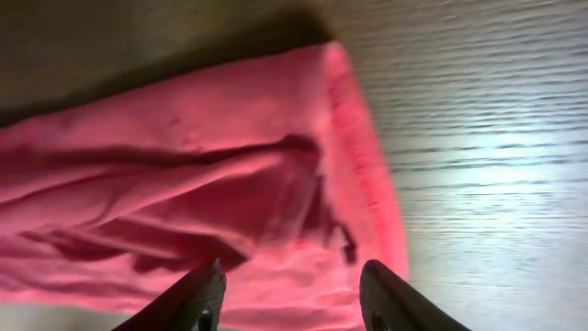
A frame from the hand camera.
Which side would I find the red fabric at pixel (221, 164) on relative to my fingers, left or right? left
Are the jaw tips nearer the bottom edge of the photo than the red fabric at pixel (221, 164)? Yep.
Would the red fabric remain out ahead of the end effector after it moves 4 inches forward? Nope.
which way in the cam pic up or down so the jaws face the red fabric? up
